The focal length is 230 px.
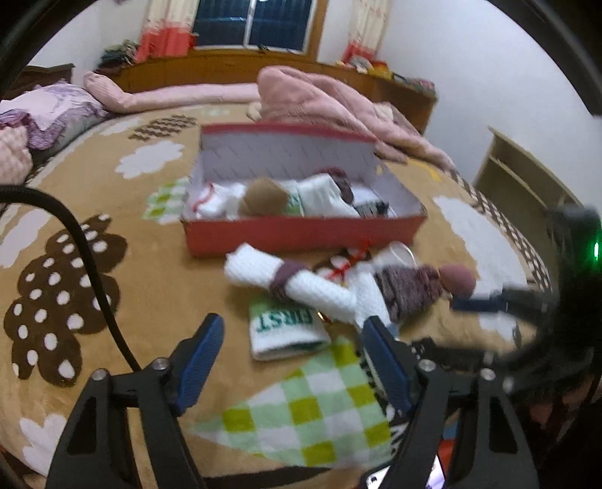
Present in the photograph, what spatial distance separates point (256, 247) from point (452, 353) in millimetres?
192

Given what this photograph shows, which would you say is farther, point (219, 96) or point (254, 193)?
point (219, 96)

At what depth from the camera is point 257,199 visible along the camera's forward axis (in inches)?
7.58

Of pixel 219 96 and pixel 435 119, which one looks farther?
pixel 435 119

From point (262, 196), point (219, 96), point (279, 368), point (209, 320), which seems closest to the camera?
point (209, 320)

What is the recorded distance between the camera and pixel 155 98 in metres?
0.71

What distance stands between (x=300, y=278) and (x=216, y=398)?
10.6cm

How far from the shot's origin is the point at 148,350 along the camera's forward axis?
14.7cm

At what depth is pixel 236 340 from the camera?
0.17 m

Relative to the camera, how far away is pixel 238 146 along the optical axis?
11.65 inches

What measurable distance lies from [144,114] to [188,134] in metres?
0.49

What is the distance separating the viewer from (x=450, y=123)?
4.233 ft

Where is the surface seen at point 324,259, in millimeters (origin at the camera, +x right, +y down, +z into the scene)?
(36, 2, 240)

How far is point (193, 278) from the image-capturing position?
7.93 inches

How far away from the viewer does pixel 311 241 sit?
0.23m

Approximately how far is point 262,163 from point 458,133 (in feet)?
6.03

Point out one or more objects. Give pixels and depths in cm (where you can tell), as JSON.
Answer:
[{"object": "bed", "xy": [158, 271], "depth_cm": 20.0}, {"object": "purple band", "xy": [283, 278]}, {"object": "red box", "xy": [301, 231], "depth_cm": 22.1}, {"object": "tan ball", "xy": [263, 196], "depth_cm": 19.1}, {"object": "folded green-lettered sock", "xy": [286, 327], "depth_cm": 15.8}]

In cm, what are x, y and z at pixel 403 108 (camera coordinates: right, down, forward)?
(110.4, -146.6, 171.6)
